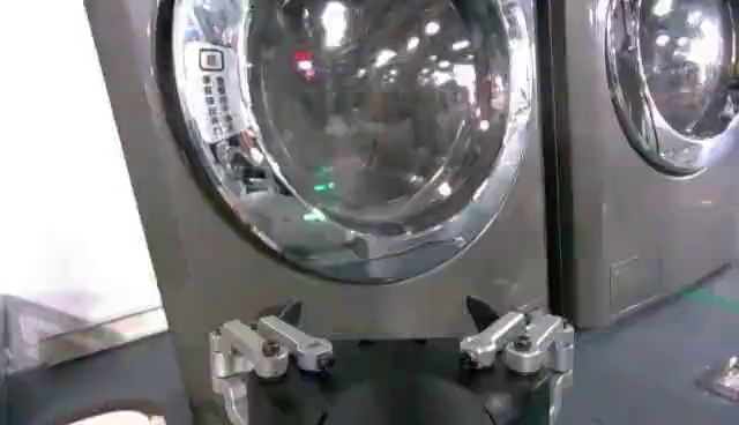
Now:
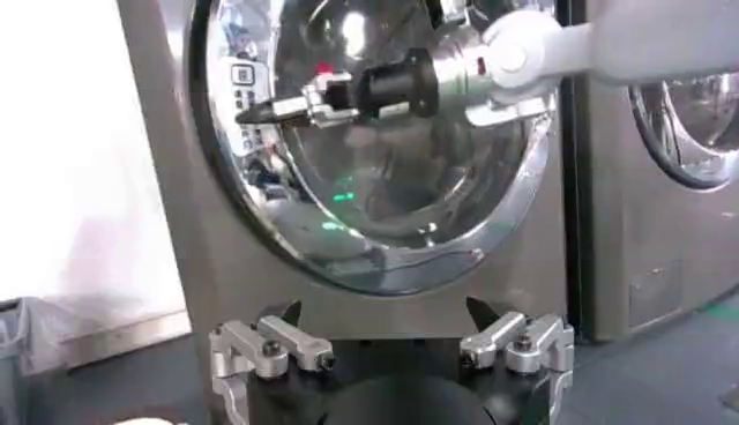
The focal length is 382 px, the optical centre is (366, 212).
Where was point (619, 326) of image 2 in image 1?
[601, 314]
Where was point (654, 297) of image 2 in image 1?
[633, 284]
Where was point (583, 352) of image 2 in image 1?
hidden
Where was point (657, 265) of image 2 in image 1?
[637, 252]
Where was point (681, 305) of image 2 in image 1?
[660, 292]
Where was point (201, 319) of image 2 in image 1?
[175, 312]
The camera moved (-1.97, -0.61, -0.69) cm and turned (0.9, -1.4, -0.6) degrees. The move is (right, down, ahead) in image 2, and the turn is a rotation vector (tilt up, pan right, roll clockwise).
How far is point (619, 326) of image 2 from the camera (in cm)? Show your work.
Same point in image 1: (601, 314)
Lens distortion: small
Without the rotation = (601, 314) rotated by (-0.9, 1.4, 0.6) degrees = (614, 325)
Disparity in x = 614 - 619 = -5 px, too small to triangulate
Depth ~ 81.7 cm
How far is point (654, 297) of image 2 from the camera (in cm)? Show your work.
Same point in image 1: (633, 284)
Lens distortion: small
Without the rotation = (633, 284) rotated by (-0.9, 1.4, 0.6) degrees = (647, 294)
Disparity in x = 647 - 654 = -7 px, too small to triangulate
Depth ~ 84.7 cm
